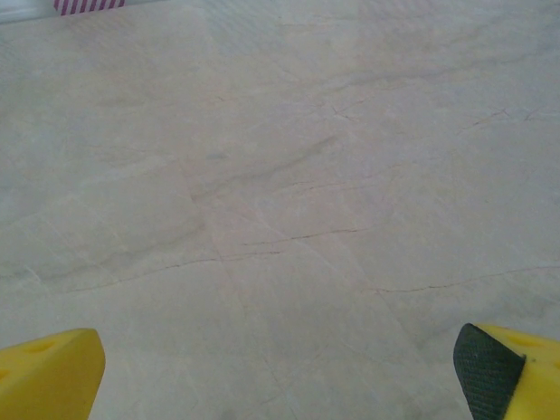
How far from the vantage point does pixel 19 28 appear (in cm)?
40.3

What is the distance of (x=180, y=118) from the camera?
0.26 meters

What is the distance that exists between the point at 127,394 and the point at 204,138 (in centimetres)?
15.5

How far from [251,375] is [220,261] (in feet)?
0.19

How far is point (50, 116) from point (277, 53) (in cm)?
19.1

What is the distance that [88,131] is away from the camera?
10.29 inches

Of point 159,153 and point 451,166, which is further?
point 159,153

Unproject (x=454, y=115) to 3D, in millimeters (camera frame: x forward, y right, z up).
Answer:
(217, 106, 58)

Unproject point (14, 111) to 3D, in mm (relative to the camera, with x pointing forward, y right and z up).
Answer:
(293, -224, 83)

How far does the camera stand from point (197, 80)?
11.09 inches

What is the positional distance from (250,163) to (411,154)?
3.70 inches

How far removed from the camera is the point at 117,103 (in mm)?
279

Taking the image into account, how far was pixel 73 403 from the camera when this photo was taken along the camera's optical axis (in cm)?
8.0

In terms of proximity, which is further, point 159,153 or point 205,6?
point 205,6

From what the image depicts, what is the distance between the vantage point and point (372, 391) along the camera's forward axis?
0.13m

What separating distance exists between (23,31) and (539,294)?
1.723ft

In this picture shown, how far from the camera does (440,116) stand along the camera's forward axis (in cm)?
21.9

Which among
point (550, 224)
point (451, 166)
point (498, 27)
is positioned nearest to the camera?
point (550, 224)

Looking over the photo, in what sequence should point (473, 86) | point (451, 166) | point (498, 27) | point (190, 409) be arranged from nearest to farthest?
1. point (190, 409)
2. point (451, 166)
3. point (473, 86)
4. point (498, 27)

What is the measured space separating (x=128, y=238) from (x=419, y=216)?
155 mm

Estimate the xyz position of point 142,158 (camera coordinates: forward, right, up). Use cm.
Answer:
(23.4, -9.1, 3.4)

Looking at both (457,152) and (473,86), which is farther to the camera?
(473,86)

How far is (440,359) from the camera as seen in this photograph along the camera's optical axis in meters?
0.14
